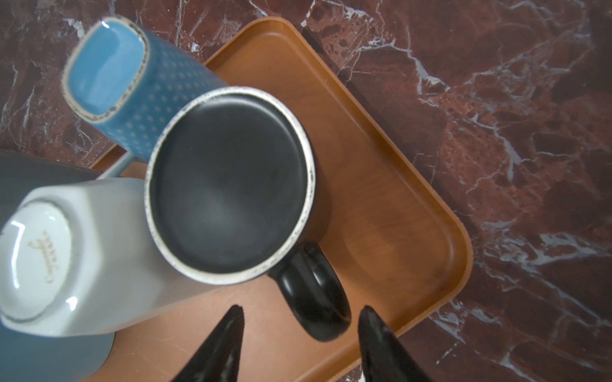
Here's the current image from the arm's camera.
If the arm carries something sideways from the white mug at (88,277) to the black mug at (234,214), which direction does it move across the picture, left or right? -> right
Approaching the white mug at (88,277) to sweep it over to the black mug at (234,214): come at it from the left or right, in camera terms? -> left
